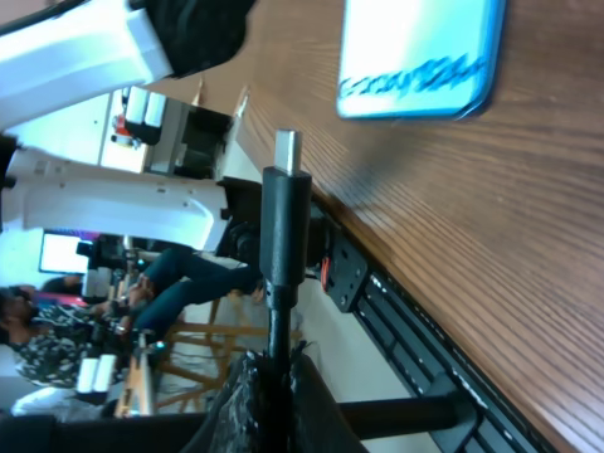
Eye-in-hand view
The depth at pixel 208,59 is 29.3 cm.
The depth at pixel 342,29 is 65.0 cm.
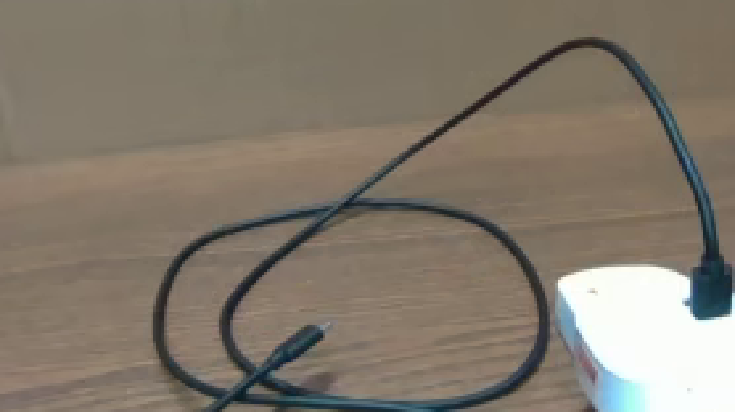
The depth at pixel 270,22 is 59.2 cm.
The depth at pixel 233,14 is 58.6 cm.
